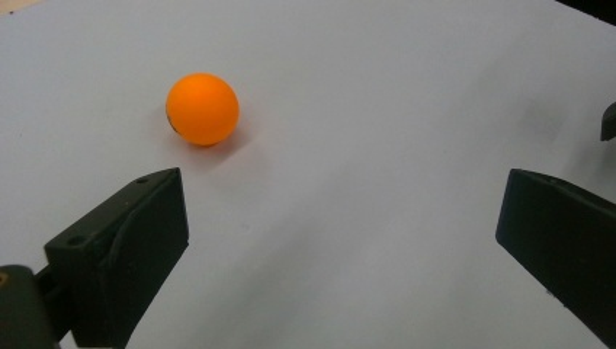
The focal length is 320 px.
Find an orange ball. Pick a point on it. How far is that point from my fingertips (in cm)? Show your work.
Where the fingertips would meet: at (336, 180), depth ≈ 11.2 cm
Orange ball: at (202, 99), depth ≈ 17.0 cm
Ahead = object depth − fingertip depth = 17.0 − 11.2 = 5.8 cm
Right of the fingertips ≈ -6.7 cm
Down from the fingertips ≈ -4.3 cm
Distance = √(ahead² + right² + down²) = √(5.8² + (-6.7)² + (-4.3)²) = 9.8 cm
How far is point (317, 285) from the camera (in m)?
0.160
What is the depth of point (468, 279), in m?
0.170
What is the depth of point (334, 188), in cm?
18.9
